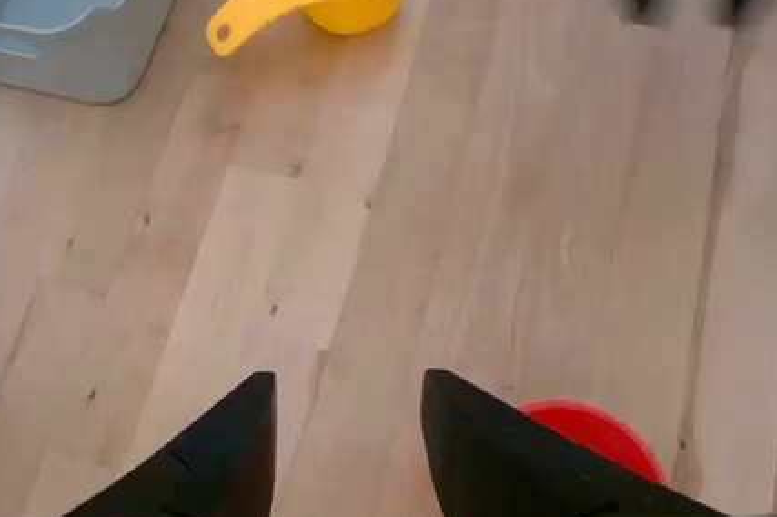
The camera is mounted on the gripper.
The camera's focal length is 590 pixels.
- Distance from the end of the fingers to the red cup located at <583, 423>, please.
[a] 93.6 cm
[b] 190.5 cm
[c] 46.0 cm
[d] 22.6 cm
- d
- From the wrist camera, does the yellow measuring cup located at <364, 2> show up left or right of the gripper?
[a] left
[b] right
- b
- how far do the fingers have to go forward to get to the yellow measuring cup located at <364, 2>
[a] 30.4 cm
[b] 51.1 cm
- a
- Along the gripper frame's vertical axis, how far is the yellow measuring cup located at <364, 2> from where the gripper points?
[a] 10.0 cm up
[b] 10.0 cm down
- a
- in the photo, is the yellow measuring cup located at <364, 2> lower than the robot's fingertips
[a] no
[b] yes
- a
